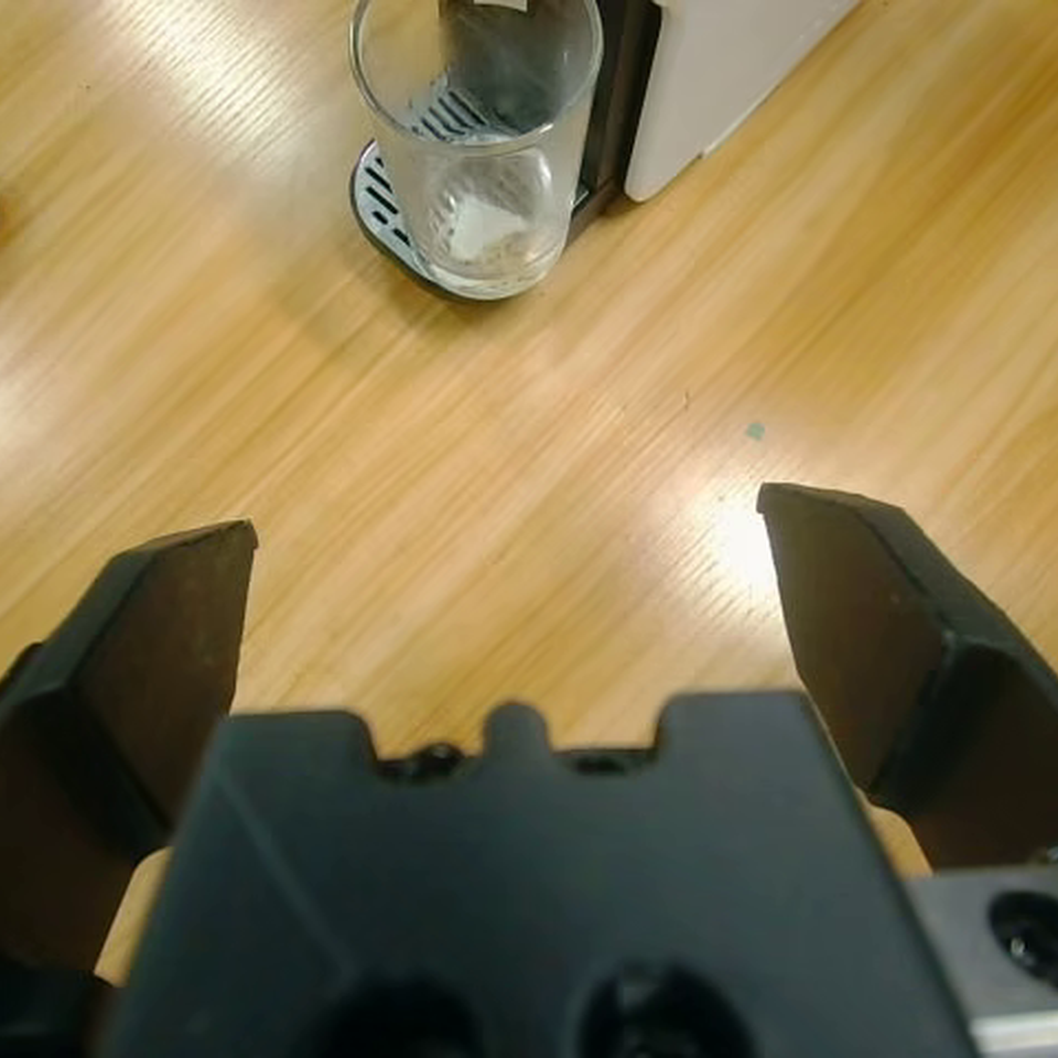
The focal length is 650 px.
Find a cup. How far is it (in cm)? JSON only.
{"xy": [474, 87], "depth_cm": 26.1}
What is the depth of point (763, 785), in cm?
5.0
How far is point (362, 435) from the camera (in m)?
0.282
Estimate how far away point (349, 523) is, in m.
0.277
